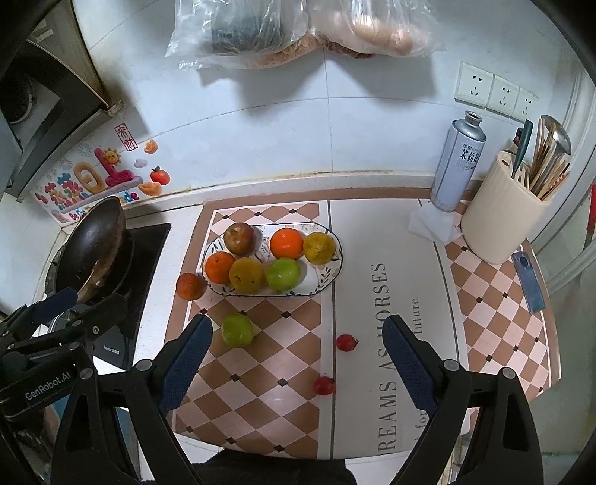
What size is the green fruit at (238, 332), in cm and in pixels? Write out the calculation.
Physical size ≈ 5.9 cm
Edge pixels: (230, 314), (245, 347)
Size in the image = sqrt((245 - 230)^2 + (347 - 314)^2) = 36 px
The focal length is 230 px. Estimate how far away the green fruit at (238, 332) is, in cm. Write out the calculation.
Depth = focal length * physical size / size in the image = 230 * 5.9 / 36 = 37.7 cm
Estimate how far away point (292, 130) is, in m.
0.425
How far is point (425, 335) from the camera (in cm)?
33.9
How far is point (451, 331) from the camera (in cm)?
33.1
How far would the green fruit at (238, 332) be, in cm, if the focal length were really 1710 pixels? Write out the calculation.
Depth = focal length * physical size / size in the image = 1710 * 5.9 / 36 = 280.2 cm
